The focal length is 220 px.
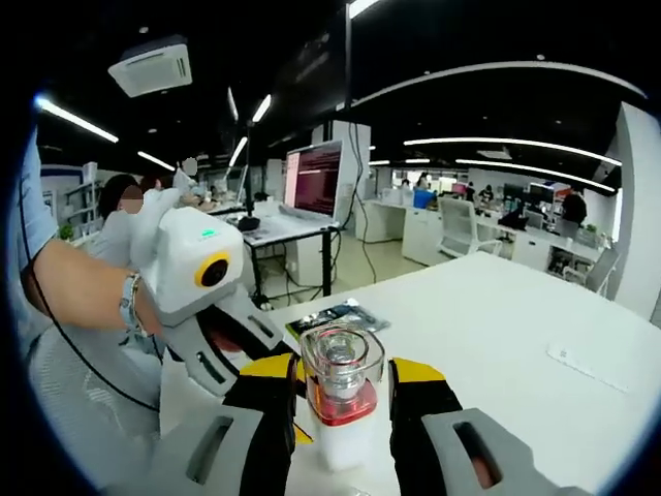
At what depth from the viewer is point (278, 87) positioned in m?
0.67

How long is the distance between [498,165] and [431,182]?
166.7cm

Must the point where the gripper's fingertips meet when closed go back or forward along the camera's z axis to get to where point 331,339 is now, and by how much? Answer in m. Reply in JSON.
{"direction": "back", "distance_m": 0.031}

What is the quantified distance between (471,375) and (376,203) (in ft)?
10.41

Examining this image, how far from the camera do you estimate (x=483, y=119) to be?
3023 mm

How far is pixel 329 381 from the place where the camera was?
9.3 cm

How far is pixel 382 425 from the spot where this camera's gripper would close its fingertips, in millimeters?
150

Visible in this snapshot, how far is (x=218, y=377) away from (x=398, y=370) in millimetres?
116

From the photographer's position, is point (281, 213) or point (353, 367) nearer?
point (353, 367)

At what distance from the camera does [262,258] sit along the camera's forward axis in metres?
2.69

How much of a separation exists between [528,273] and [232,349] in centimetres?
95.8

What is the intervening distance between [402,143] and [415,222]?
3030mm

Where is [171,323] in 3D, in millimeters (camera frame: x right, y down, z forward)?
(-116, 44, 108)

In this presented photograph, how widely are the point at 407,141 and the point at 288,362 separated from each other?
546.7cm

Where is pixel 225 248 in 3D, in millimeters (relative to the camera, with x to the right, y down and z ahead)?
(-72, -6, 120)

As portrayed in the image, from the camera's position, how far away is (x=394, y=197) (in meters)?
3.12

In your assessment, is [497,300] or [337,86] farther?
[497,300]

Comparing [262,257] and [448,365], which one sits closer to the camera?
[448,365]

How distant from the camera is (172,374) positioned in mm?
218

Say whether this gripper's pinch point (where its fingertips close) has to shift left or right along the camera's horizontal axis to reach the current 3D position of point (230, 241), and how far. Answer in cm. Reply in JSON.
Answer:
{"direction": "left", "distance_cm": 8.2}

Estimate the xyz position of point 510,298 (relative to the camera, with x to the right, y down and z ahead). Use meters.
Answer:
(0.457, 0.108, 0.465)

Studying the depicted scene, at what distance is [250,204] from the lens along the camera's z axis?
1.27m

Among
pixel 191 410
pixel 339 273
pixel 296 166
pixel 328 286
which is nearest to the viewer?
pixel 191 410

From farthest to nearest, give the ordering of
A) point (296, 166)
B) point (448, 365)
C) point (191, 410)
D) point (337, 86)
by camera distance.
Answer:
point (296, 166) → point (337, 86) → point (448, 365) → point (191, 410)

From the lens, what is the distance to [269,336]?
166mm

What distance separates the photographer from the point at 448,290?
1.711 feet

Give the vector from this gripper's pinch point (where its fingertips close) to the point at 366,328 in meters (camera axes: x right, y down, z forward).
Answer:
(0.028, 0.068, 0.247)
